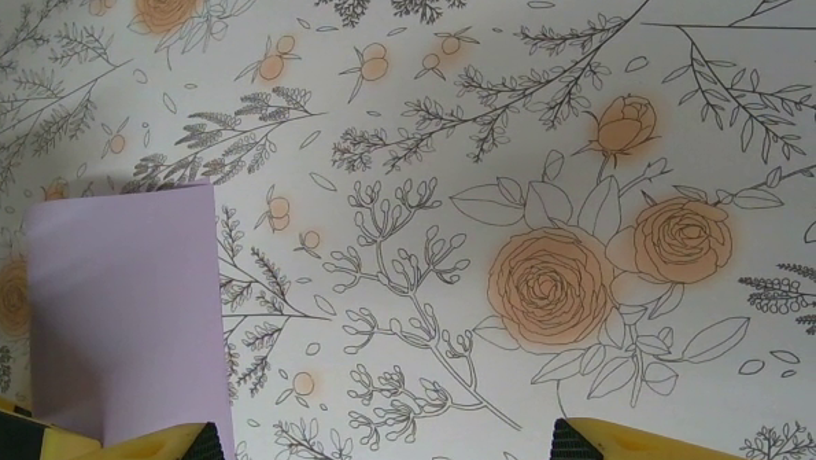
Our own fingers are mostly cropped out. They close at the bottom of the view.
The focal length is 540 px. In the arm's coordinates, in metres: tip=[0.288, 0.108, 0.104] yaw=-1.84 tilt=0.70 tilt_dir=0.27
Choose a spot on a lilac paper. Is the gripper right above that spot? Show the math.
Lilac paper: pixel (128, 357)
Spot straight below the gripper: (497, 386)
Error right in the image ≈ -0.164 m
Error up in the image ≈ 0.007 m
Image right, in the arm's axes = (cos(yaw), sin(yaw)) = (cos(-1.84), sin(-1.84)) = (-0.266, -0.964)
Image up, in the arm's axes = (-sin(yaw), cos(yaw)) = (0.964, -0.266)
Move = error right × image right + error up × image up = -0.164 × (-0.266, -0.964) + 0.007 × (0.964, -0.266) = (0.050, 0.156) m
Goal = tip + move = (0.288, 0.108) + (0.050, 0.156) = (0.338, 0.264) m
Distance to move = √(0.050² + 0.156²) = 0.164 m
Lined up (within 0.02 m)? 0.164 ≥ 0.02, so no
